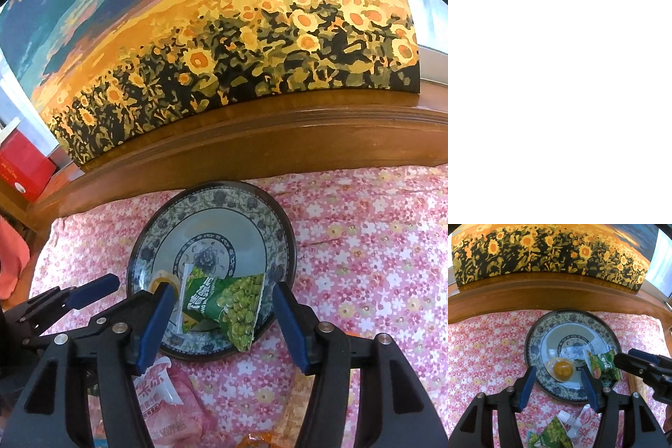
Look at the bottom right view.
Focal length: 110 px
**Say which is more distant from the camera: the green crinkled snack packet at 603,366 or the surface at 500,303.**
The surface at 500,303

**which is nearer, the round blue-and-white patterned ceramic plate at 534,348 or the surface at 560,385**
The surface at 560,385

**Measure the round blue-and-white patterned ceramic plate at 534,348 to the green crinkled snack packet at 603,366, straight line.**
About 110 millimeters

